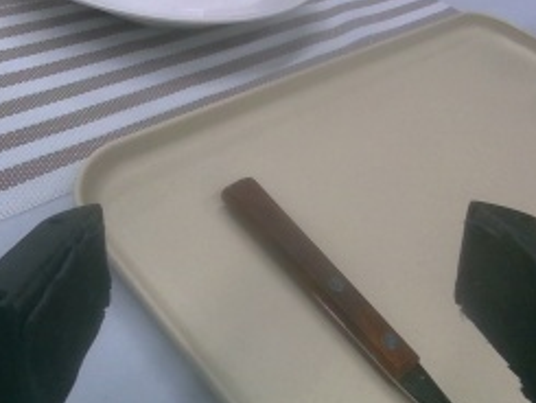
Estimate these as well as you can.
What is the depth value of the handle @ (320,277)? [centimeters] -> Around 18.5 cm.
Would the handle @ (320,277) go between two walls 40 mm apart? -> Yes
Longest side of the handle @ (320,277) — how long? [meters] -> Estimated 0.101 m.
